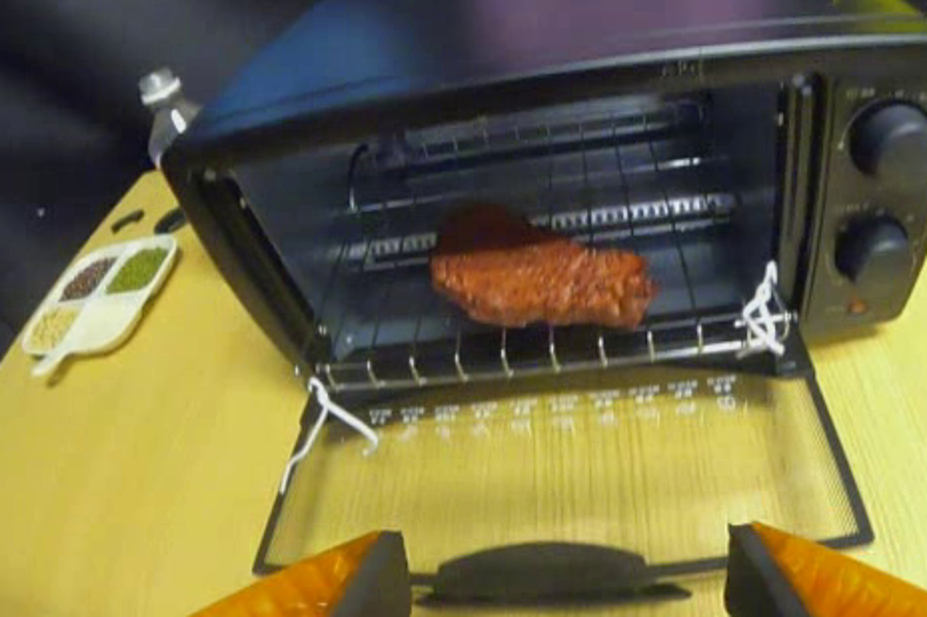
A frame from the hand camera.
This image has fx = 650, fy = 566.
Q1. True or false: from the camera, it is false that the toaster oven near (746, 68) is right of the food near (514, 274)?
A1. False.

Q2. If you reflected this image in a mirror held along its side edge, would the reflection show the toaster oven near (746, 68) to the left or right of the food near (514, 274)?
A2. Left.

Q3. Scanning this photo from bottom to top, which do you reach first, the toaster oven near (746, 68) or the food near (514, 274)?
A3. The food.

